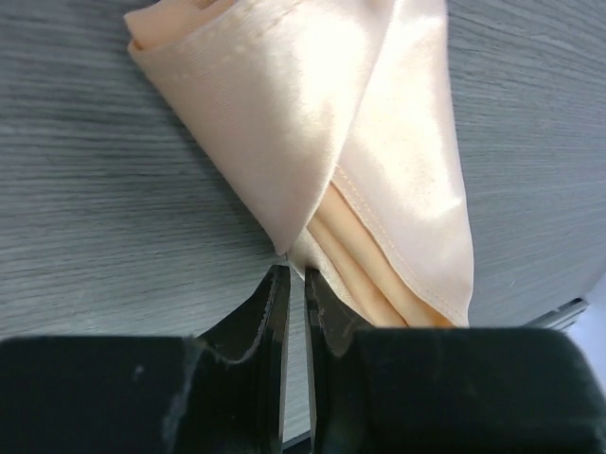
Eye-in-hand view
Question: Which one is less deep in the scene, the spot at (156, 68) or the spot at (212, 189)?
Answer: the spot at (156, 68)

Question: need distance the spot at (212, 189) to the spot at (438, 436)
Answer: around 10.6 cm

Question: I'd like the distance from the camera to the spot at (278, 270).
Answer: around 13.6 cm

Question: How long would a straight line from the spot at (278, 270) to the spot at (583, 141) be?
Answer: around 25.6 cm

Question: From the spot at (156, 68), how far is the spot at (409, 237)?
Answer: around 12.2 cm

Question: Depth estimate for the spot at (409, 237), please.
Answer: around 16.7 cm

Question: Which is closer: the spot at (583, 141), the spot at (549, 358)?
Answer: the spot at (549, 358)

